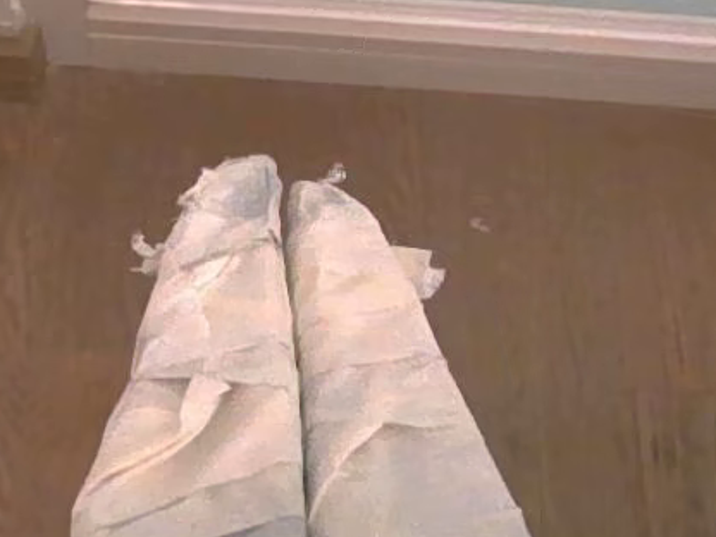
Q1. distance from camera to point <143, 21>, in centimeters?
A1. Approx. 79.5 centimeters.

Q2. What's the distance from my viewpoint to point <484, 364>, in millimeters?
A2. Approx. 789 millimeters.

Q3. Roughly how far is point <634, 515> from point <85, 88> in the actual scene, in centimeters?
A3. Approx. 48.8 centimeters.

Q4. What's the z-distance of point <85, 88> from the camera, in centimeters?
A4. Approx. 82.9 centimeters.

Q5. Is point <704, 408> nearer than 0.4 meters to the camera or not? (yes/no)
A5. No.

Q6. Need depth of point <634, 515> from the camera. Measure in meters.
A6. Approx. 0.763 meters.

